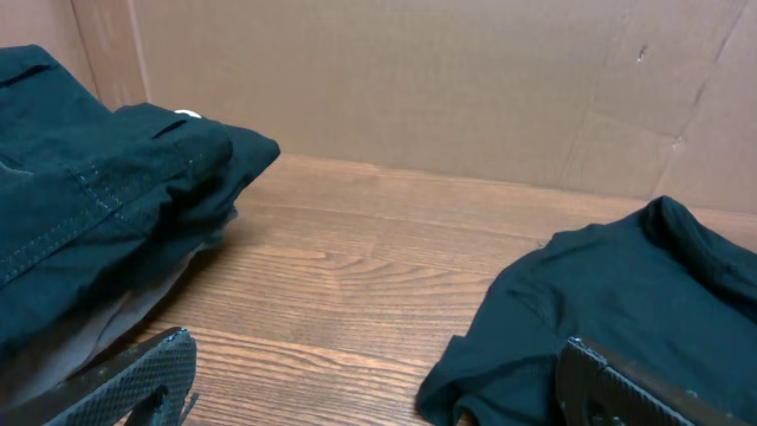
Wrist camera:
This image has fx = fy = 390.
> Determine the axial distance between the fingertips and the cloth located at (640, 283).
1. 111 mm
2. 408 mm
3. 172 mm
4. 265 mm
4. 265 mm
> Left or right of the claw is the black fabric located at (124, 179)?
1. right
2. left
2. left
> how far forward along the gripper's pointing direction is the black fabric located at (124, 179) relative to the finger tips
1. 279 mm
2. 193 mm
3. 133 mm
3. 133 mm
> left or right for the cloth located at (640, 283)
1. left
2. right
2. right
